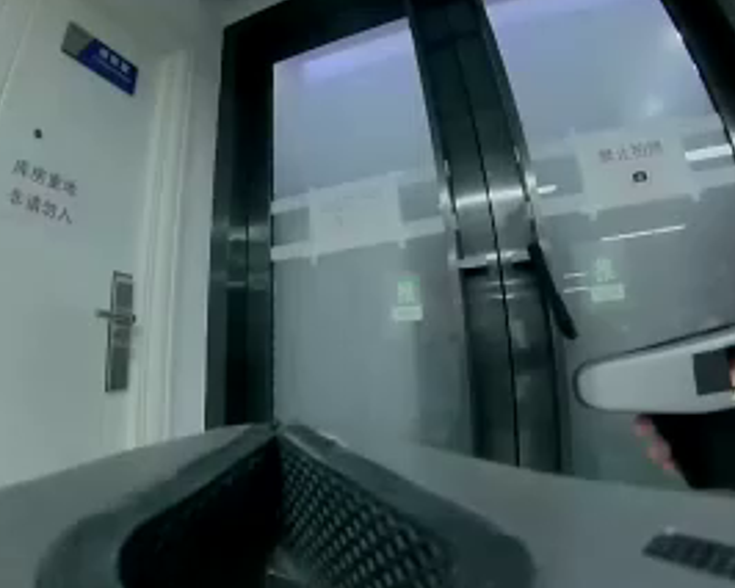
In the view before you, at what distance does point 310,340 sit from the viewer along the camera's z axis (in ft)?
4.60

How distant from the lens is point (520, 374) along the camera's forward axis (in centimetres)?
117.9

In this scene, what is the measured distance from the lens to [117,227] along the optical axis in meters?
1.03

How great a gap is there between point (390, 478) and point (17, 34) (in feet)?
4.10

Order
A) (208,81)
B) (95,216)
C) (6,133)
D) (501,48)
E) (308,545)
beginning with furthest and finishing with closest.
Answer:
(208,81)
(501,48)
(95,216)
(6,133)
(308,545)

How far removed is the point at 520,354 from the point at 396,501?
3.906ft

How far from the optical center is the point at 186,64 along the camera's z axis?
1.27 m

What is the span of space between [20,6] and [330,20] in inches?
48.02

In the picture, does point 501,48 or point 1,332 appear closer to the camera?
point 1,332

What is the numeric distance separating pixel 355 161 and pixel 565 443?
107.8cm

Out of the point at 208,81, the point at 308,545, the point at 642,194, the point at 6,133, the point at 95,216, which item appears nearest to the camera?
the point at 308,545

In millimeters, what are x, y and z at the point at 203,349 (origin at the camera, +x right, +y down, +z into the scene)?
(-539, 198, 1328)

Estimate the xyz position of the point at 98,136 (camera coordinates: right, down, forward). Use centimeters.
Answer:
(-75.3, -43.5, 95.5)

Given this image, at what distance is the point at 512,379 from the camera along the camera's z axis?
3.887 feet

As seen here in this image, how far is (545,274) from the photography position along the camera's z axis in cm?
111.4

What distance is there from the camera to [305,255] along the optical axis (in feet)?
4.73

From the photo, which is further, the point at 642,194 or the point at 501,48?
the point at 501,48

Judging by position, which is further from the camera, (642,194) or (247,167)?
(247,167)

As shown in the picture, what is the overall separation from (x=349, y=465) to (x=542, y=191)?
1.29 metres

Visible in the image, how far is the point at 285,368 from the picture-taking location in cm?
142.0

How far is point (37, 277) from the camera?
2.575 ft

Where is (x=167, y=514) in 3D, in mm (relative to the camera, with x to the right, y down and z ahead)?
(-34, 42, 68)

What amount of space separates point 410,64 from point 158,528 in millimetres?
1612
